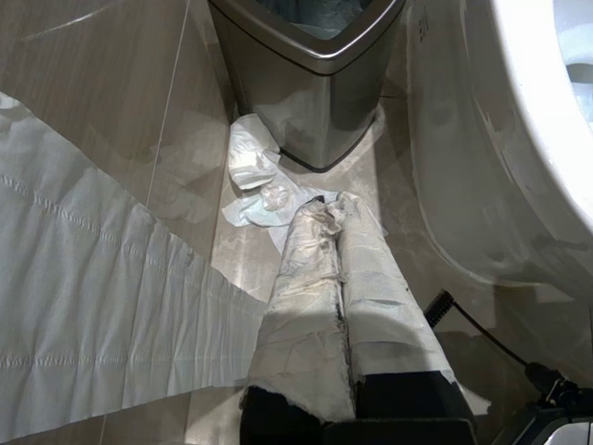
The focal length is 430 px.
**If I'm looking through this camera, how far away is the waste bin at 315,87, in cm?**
55.1

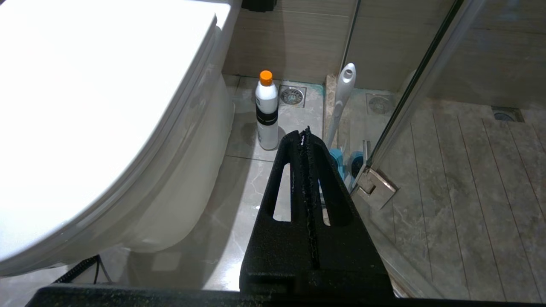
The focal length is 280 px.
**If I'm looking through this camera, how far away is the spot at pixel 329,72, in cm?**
100.5

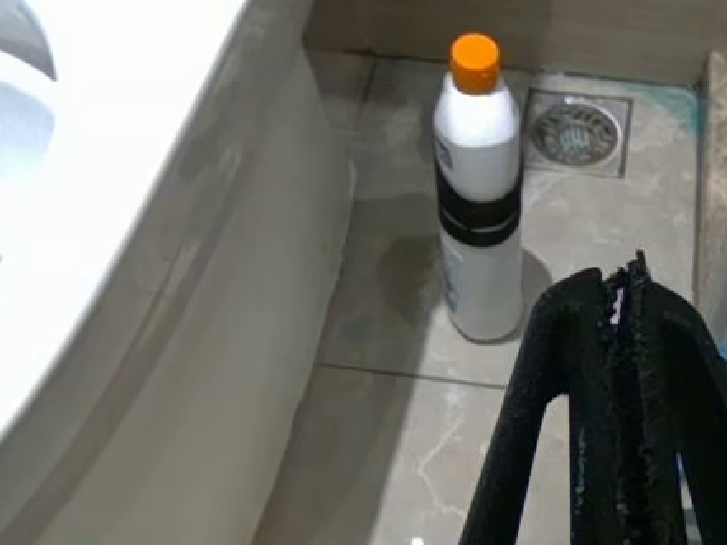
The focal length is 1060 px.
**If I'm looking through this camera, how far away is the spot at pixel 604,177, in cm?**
99.0

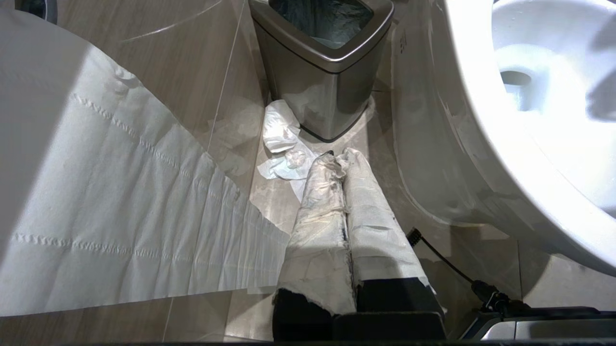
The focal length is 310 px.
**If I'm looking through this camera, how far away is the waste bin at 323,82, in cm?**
57.4

